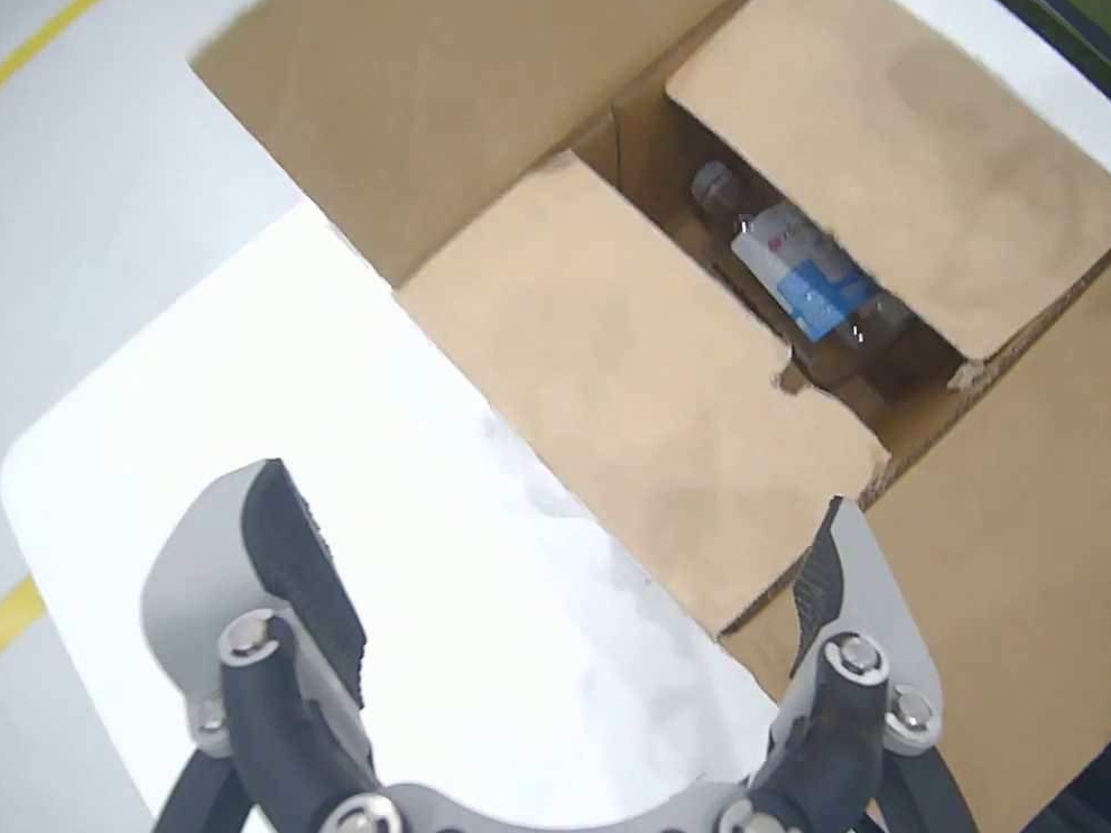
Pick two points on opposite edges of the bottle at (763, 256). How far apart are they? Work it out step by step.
Actual span ≈ 18.3 cm
Edges: (690, 189), (875, 358)
Span in the image = √((875 - 690)² + (358 - 189)²) = 251 px
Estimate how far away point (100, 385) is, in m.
0.471
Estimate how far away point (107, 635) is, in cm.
43.5
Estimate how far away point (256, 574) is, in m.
0.084
